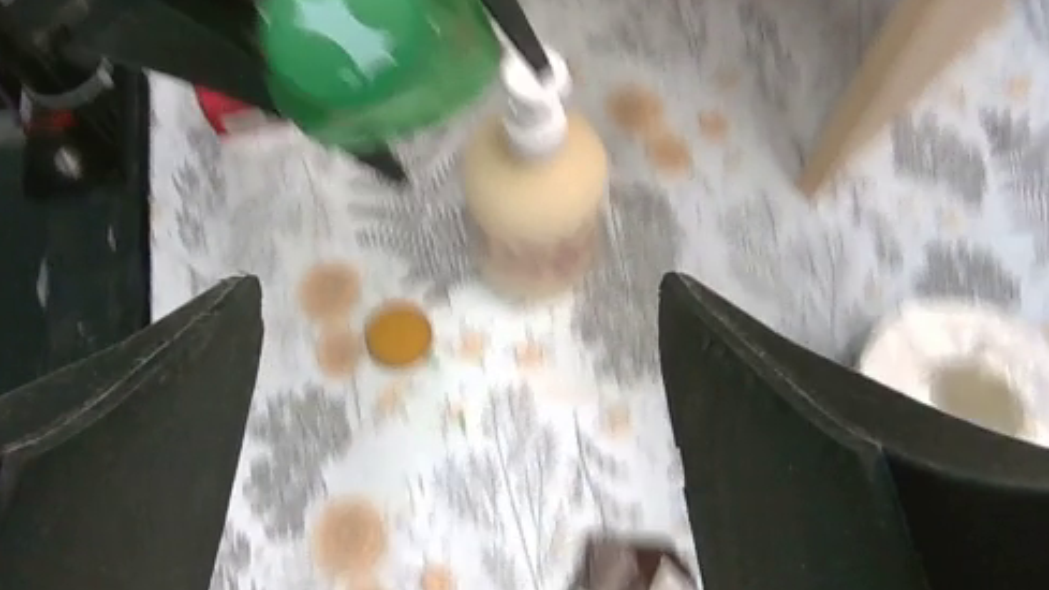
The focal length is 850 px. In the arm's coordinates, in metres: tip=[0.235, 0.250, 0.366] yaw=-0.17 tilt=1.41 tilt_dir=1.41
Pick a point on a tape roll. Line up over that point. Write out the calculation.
Tape roll: pixel (972, 361)
Where the gripper would land: (507, 560)
Error right in the picture ≈ 0.221 m
Error up in the picture ≈ 0.071 m
Picture right, in the arm's axes = (cos(yaw), sin(yaw)) = (cos(-0.17), sin(-0.17)) = (0.986, -0.169)
Picture up, in the arm's axes = (-sin(yaw), cos(yaw)) = (0.169, 0.986)
Move = error right · picture right + error up · picture up = 0.221 · (0.986, -0.169) + 0.071 · (0.169, 0.986) = (0.230, 0.033) m
Goal = tip + move = (0.235, 0.250) + (0.230, 0.033) = (0.465, 0.283) m
Length of the move = √(0.230² + 0.033²) = 0.232 m
Lined up already (within 0.02 m)? 0.232 ≥ 0.02, so no
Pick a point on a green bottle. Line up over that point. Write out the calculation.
Green bottle: pixel (376, 37)
Where the gripper would land: (507, 560)
Error right in the picture ≈ -0.014 m
Error up in the picture ≈ 0.040 m
Picture right, in the arm's axes = (cos(yaw), sin(yaw)) = (cos(-0.17), sin(-0.17)) = (0.986, -0.169)
Picture up, in the arm's axes = (-sin(yaw), cos(yaw)) = (0.169, 0.986)
Move = error right · picture right + error up · picture up = -0.014 · (0.986, -0.169) + 0.040 · (0.169, 0.986) = (-0.007, 0.042) m
Goal = tip + move = (0.235, 0.250) + (-0.007, 0.042) = (0.228, 0.292) m
Length of the move = √((-0.007)² + 0.042²) = 0.043 m
Lined up already (within 0.02 m)? 0.043 ≥ 0.02, so no
